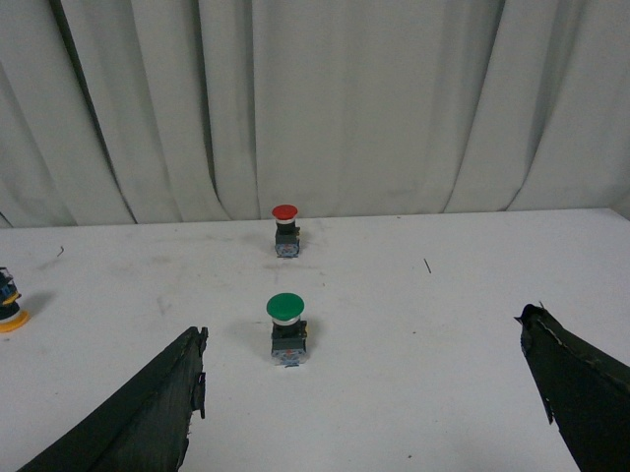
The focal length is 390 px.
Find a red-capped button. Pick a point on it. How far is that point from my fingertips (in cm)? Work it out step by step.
Where the fingertips would meet: pixel (346, 328), depth ≈ 10.0 cm
Red-capped button: pixel (283, 211), depth ≈ 58.6 cm
Ahead = object depth − fingertip depth = 58.6 − 10.0 = 48.6 cm
Right of the fingertips ≈ -5.7 cm
Down from the fingertips ≈ -6.5 cm
Total distance = √(ahead² + right² + down²) = √(48.6² + (-5.7)² + (-6.5)²) = 49.4 cm
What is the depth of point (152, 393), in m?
0.08
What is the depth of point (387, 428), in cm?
36.4
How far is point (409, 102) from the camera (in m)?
0.59
